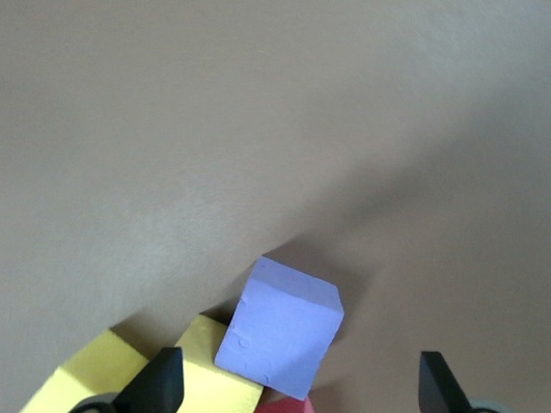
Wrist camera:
> What's the horizontal offset of the blue-purple block at [287, 317] from the tool tip in this view? Answer in a sentence.
With respect to the gripper tips, the lateral displacement of the blue-purple block at [287, 317] is 0.013 m to the left.
> By how much should the gripper move forward to bring its tips level with the blue-purple block at [287, 317]? Answer in a sentence.
The remaining forward travel before the fingers are even with the blue-purple block at [287, 317] is 0.071 m.
